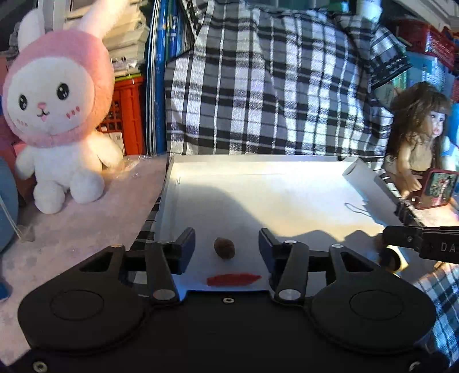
**Question:** depth of the red strip at column 233, row 279
I need it in m.
**Answer:** Roughly 0.17 metres from the viewpoint.

**Question:** I need the width of the small brown nut at column 224, row 248. I need it in m.
**Answer:** 0.02 metres or so.

**Question:** Could you estimate how far the pink-and-white plush rabbit at column 57, row 120 is from the camera (m)?
**Answer:** About 0.18 metres from the camera.

**Question:** Nearer to camera: the white tray at column 258, row 186, or the small brown nut at column 224, row 248?
**Answer:** The small brown nut is closest.

